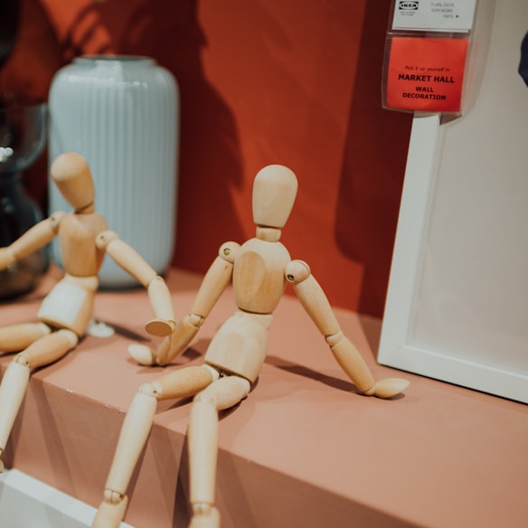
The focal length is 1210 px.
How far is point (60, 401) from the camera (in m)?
0.86
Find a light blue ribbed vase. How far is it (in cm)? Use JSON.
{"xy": [122, 150], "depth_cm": 101.8}
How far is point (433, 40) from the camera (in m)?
0.82
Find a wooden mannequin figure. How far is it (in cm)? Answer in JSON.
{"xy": [227, 358], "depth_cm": 81.8}
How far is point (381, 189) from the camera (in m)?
0.98
